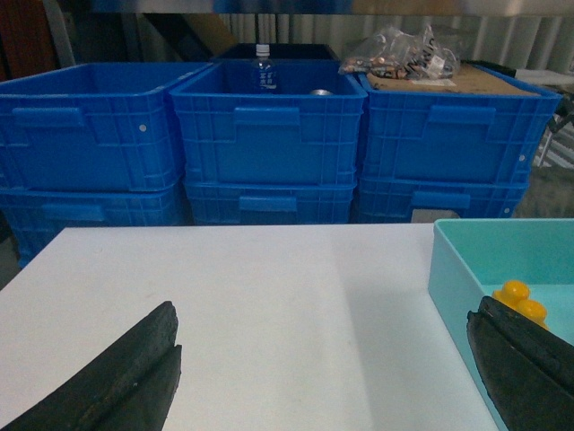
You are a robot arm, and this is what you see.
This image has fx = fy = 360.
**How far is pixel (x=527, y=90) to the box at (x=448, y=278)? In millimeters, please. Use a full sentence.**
In the real scene, pixel (x=527, y=90) and the box at (x=448, y=278) are separated by 474 mm, point to point.

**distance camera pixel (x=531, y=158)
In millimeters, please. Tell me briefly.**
Pixel (x=531, y=158) is at a depth of 650 mm.

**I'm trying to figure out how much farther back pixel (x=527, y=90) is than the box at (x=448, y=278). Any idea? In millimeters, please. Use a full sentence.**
In this image, pixel (x=527, y=90) is behind the box at (x=448, y=278) by roughly 255 mm.

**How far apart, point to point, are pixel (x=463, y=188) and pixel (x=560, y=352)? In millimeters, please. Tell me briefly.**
The straight-line distance between pixel (x=463, y=188) and pixel (x=560, y=352) is 651 mm.

